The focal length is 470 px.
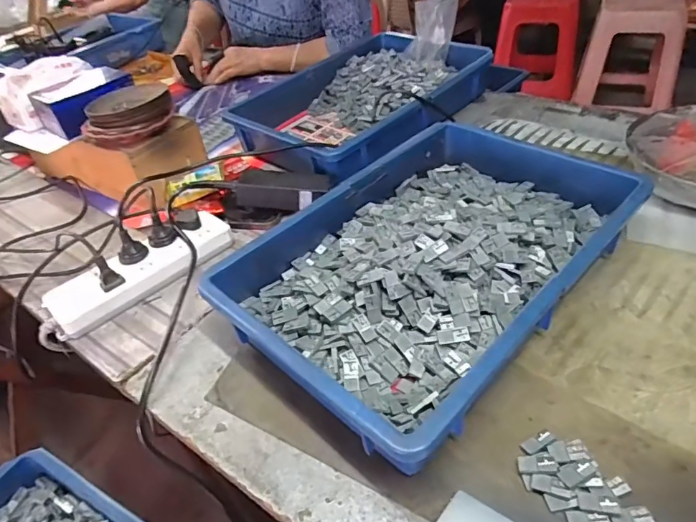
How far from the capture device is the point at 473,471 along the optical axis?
389 mm

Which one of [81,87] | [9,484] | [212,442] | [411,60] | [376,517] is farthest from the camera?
[411,60]

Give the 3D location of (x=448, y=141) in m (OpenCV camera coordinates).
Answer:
(0.147, -0.176, 0.698)

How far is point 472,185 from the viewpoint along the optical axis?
657 mm

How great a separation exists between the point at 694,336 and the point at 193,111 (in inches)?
41.12

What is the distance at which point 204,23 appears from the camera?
1318 mm

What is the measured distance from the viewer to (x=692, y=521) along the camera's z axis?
343 millimetres

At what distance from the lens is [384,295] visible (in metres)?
0.477

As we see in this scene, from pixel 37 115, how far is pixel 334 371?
70.2 cm

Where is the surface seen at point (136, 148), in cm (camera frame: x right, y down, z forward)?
(-31.6, -16.9, 71.0)

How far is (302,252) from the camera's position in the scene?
58.6cm

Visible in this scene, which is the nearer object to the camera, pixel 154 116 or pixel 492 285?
pixel 492 285

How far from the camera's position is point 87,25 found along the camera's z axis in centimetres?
155.0

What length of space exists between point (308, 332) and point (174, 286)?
0.747ft

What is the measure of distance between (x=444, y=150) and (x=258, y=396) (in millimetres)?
445

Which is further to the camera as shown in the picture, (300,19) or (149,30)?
(149,30)

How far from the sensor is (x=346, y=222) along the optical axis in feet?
1.975

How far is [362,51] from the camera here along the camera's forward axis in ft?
3.485

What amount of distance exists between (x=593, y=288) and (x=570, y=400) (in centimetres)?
15.3

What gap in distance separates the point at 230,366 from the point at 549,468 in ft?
1.040

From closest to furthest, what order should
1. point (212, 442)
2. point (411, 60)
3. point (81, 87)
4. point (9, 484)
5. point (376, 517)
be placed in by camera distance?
point (376, 517) → point (212, 442) → point (9, 484) → point (81, 87) → point (411, 60)

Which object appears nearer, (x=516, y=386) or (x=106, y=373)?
(x=516, y=386)

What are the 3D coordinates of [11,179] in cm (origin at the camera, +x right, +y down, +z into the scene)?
(-65.7, -15.9, 92.6)
